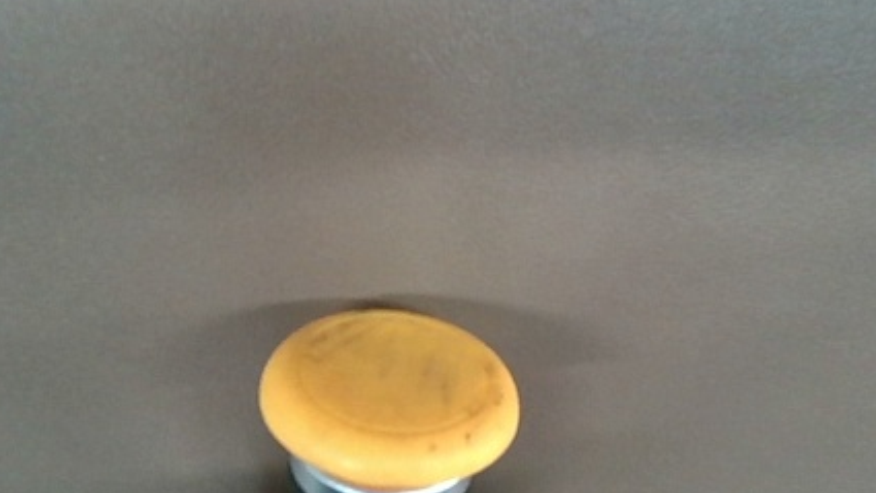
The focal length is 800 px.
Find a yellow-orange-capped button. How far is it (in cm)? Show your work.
Location: (392, 399)
Endpoints: (260, 400), (518, 400)
Apparent span = 518 - 260 = 258 px
Actual span ≈ 3.8 cm
Distance = focal length × actual span / apparent span = 800 × 3.8 / 258 = 11.8 cm
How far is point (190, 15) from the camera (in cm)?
11.8
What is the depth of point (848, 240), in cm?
14.3
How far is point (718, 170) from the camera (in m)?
0.14
